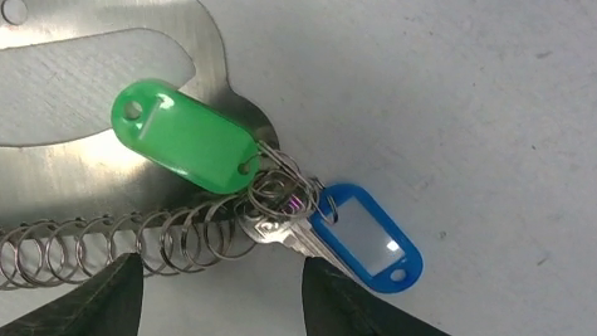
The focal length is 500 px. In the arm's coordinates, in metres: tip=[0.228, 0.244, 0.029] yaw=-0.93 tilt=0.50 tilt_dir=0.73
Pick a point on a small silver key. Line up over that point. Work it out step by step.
Small silver key: pixel (287, 237)
Spot straight below the gripper: (225, 232)
Gap right in the picture ≈ 0.021 m
Gap up in the picture ≈ -0.002 m
Picture right, in the arm's axes = (cos(yaw), sin(yaw)) = (cos(-0.93), sin(-0.93)) = (0.598, -0.802)
Picture up, in the arm's axes = (-sin(yaw), cos(yaw)) = (0.802, 0.598)
Move = gap right * picture right + gap up * picture up = 0.021 * (0.598, -0.802) + (-0.002) * (0.802, 0.598) = (0.011, -0.018) m
Target = tip + move = (0.228, 0.244) + (0.011, -0.018) = (0.239, 0.226) m
Length of the move = sqrt(0.011^2 + (-0.018)^2) = 0.021 m
Already lined up (within 0.02 m)? 0.021 >= 0.02, so no
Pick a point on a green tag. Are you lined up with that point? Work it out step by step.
Green tag: pixel (184, 137)
Spot straight below the gripper: (225, 232)
Gap right in the picture ≈ -0.013 m
Gap up in the picture ≈ 0.035 m
Picture right, in the arm's axes = (cos(yaw), sin(yaw)) = (cos(-0.93), sin(-0.93)) = (0.598, -0.802)
Picture up, in the arm's axes = (-sin(yaw), cos(yaw)) = (0.802, 0.598)
Move = gap right * picture right + gap up * picture up = -0.013 * (0.598, -0.802) + 0.035 * (0.802, 0.598) = (0.020, 0.031) m
Target = tip + move = (0.228, 0.244) + (0.020, 0.031) = (0.248, 0.275) m
Length of the move = sqrt(0.020^2 + 0.031^2) = 0.037 m
Lined up (within 0.02 m)? 0.037 >= 0.02, so no
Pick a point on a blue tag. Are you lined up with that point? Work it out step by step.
Blue tag: pixel (370, 235)
Spot straight below the gripper: (225, 232)
Gap right in the picture ≈ 0.049 m
Gap up in the picture ≈ -0.001 m
Picture right, in the arm's axes = (cos(yaw), sin(yaw)) = (cos(-0.93), sin(-0.93)) = (0.598, -0.802)
Picture up, in the arm's axes = (-sin(yaw), cos(yaw)) = (0.802, 0.598)
Move = gap right * picture right + gap up * picture up = 0.049 * (0.598, -0.802) + (-0.001) * (0.802, 0.598) = (0.029, -0.040) m
Target = tip + move = (0.228, 0.244) + (0.029, -0.040) = (0.257, 0.204) m
Length of the move = sqrt(0.029^2 + (-0.040)^2) = 0.049 m
Lined up (within 0.02 m)? 0.049 >= 0.02, so no
